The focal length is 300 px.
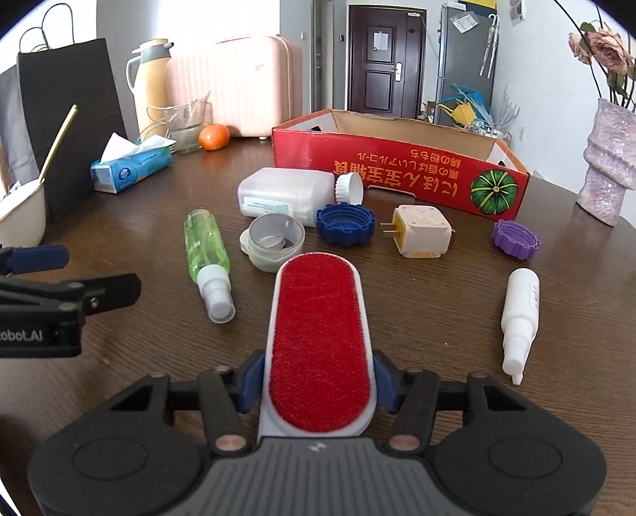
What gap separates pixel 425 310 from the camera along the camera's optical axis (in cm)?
20.1

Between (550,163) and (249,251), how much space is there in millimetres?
1432

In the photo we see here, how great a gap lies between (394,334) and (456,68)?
3071mm

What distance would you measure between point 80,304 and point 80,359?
0.108 m

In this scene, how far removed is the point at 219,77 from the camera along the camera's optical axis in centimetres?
48.1

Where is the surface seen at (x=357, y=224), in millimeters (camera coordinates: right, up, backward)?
(35, 58, -267)

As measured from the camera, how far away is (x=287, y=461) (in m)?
0.051

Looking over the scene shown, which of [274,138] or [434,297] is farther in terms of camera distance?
[274,138]

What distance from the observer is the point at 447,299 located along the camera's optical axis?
21.0cm

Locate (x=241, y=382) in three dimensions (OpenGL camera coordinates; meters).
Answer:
(-0.027, -0.033, -0.097)

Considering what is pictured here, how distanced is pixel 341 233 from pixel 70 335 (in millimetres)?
208

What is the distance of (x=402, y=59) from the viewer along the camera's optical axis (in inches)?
130.49

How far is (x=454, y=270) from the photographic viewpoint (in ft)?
0.776

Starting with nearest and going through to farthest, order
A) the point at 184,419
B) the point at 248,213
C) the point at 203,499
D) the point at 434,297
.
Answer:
1. the point at 203,499
2. the point at 184,419
3. the point at 434,297
4. the point at 248,213

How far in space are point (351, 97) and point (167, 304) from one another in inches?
193.82

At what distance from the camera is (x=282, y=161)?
369 millimetres

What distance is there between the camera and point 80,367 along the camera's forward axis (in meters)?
0.156

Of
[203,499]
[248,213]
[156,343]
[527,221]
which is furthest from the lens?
[527,221]

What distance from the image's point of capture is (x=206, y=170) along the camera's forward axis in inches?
17.09

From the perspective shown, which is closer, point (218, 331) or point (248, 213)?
point (218, 331)

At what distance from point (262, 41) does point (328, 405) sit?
610 millimetres

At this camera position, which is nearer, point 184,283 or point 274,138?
point 184,283

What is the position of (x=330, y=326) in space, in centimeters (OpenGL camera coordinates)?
(0.5, -1.9, -14.1)
